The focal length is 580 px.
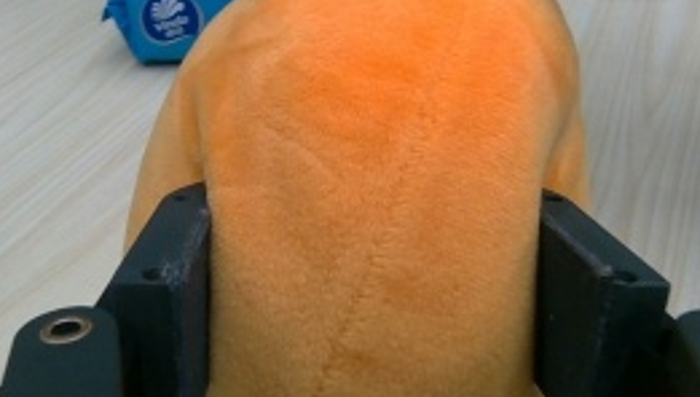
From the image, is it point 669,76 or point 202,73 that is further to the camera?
point 669,76

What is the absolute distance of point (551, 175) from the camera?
4.12 inches

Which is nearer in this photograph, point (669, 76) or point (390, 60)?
point (390, 60)

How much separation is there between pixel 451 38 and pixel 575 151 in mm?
41

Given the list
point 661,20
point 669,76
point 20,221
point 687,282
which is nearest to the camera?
point 687,282

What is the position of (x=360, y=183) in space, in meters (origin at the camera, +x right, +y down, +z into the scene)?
(0.001, -0.002, 0.084)

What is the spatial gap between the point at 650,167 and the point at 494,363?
20.0 cm

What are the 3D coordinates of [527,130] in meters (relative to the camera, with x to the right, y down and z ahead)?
(0.027, -0.010, 0.090)

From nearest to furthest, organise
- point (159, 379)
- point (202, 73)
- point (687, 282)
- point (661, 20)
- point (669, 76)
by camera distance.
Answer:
point (159, 379), point (202, 73), point (687, 282), point (669, 76), point (661, 20)

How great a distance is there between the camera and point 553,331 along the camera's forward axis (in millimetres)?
85

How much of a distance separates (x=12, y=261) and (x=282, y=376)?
19.5 cm

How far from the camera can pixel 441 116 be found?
8.7 centimetres

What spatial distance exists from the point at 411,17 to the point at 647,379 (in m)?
0.06

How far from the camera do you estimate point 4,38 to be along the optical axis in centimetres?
37.2

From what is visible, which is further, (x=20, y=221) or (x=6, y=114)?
(x=6, y=114)

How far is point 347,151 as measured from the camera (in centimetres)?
8.5

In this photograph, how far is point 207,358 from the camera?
0.274 ft

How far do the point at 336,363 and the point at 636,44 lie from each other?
306mm

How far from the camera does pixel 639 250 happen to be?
217 millimetres

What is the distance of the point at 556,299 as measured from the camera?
0.278ft

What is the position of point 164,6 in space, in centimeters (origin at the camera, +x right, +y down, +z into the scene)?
(-9.9, -10.2, 30.2)

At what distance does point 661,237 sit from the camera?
8.73 inches

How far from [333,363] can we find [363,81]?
0.04 meters
